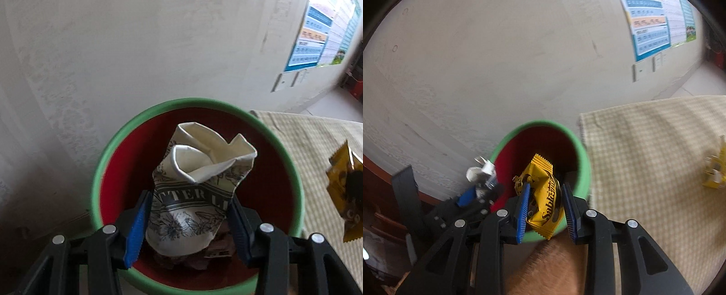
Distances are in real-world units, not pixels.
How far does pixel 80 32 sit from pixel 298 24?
0.594 meters

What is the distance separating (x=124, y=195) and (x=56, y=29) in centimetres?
25.5

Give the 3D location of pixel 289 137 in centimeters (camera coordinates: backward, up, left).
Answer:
(-26.5, 1.7, -18.1)

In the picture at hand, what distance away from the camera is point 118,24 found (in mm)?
200

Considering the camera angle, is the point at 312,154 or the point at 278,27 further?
the point at 278,27

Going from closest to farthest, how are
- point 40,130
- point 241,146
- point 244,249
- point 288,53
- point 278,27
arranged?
point 244,249, point 241,146, point 40,130, point 278,27, point 288,53

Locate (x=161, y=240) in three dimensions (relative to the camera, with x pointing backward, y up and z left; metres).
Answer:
(-0.101, -0.057, 0.013)

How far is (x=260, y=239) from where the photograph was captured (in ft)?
0.226

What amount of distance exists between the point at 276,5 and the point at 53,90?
1.662 ft

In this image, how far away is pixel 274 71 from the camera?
0.511 metres

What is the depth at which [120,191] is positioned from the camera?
237mm

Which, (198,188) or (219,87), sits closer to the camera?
(198,188)

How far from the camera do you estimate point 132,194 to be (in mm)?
278

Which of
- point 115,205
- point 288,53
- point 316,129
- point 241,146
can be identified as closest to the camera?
point 241,146

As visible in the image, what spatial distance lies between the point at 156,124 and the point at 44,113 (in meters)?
0.190

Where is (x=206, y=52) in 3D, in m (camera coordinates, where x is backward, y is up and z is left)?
(-0.327, 0.191, -0.049)

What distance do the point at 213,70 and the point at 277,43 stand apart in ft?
0.810

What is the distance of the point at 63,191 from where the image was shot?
0.370 meters

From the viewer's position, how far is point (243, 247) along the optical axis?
0.069 meters

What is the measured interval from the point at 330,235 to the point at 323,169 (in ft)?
0.365

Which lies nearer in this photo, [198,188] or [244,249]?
[244,249]

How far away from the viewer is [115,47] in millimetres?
227

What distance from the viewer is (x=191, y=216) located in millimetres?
101
